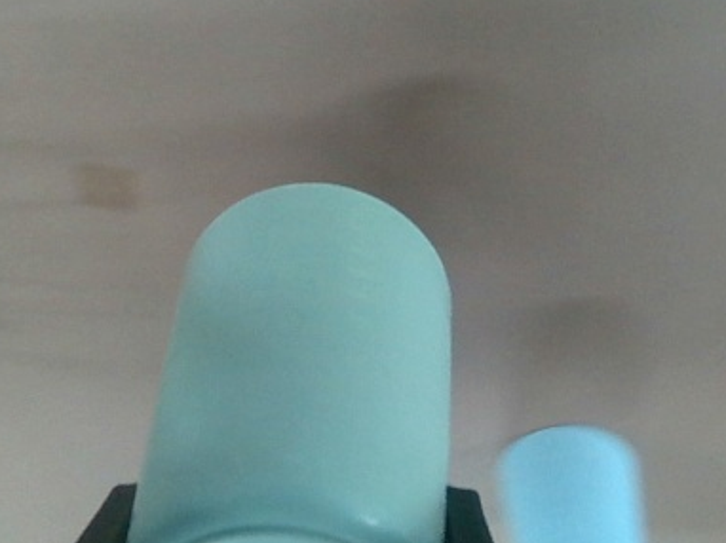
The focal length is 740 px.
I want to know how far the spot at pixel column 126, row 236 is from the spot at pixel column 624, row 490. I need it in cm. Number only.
29.3
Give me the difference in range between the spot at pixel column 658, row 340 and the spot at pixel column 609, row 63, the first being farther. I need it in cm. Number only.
7.1
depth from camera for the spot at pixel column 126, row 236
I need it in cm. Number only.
37.3
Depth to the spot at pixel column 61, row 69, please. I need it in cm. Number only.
32.8
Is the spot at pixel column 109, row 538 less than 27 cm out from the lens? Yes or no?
yes
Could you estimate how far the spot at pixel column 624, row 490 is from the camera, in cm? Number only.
39.4
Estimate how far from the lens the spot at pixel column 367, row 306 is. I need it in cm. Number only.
14.9
